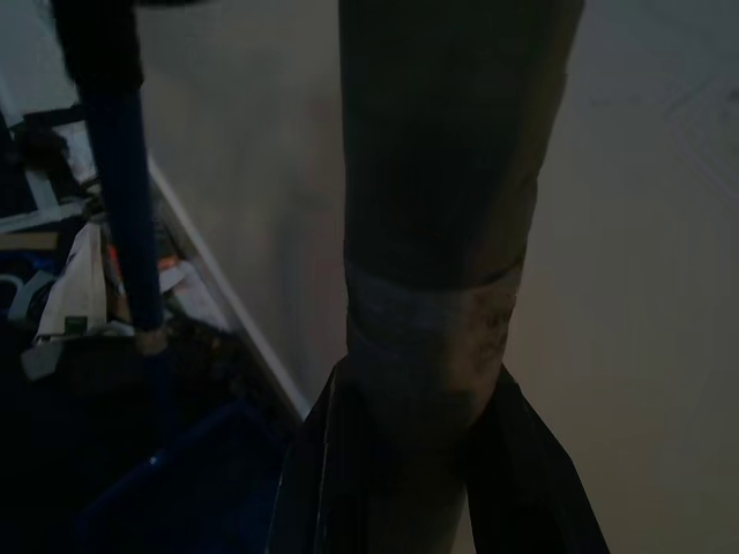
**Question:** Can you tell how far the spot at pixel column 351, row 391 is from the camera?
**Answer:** 7.5 cm

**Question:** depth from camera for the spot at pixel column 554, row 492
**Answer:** 6.5 cm

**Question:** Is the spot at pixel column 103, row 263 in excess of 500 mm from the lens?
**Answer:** yes

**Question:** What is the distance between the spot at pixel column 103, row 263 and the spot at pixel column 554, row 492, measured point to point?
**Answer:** 84.3 cm

